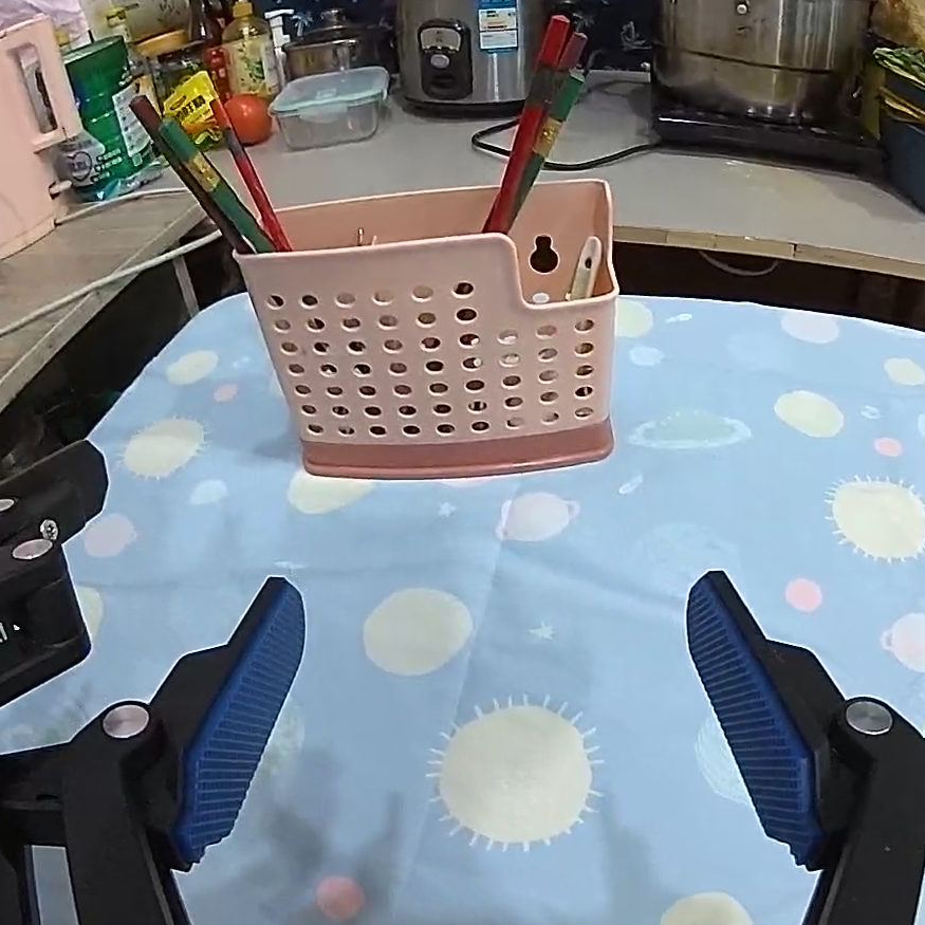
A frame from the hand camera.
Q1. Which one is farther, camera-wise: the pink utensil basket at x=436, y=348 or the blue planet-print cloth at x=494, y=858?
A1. The farther one is the pink utensil basket.

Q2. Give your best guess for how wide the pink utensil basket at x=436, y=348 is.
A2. Approximately 7.1 inches.

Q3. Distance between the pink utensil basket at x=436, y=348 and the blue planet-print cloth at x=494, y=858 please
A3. approx 9.3 inches

